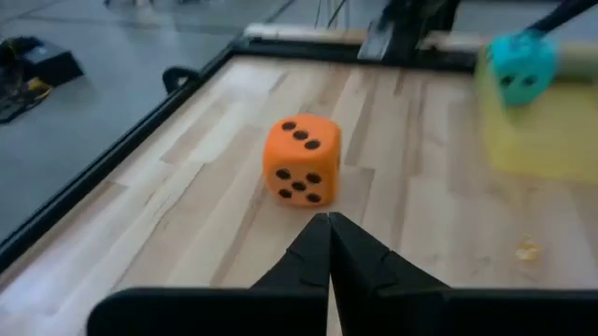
### need to line the fingers up with the translucent yellow bin at (534, 143), which way, left or right?
right

### Gripper pointing at the orange-red die at (302, 150) with under 0.01 m of offset from its axis? Write 1 for yes and 0 for no.
0

### Along the viewing direction, how far away is the orange-red die at (302, 150)? Answer in m.
0.313

### How much does the wrist need to advance for the fingertips to be even with the translucent yellow bin at (534, 143)? Answer in m.
0.228

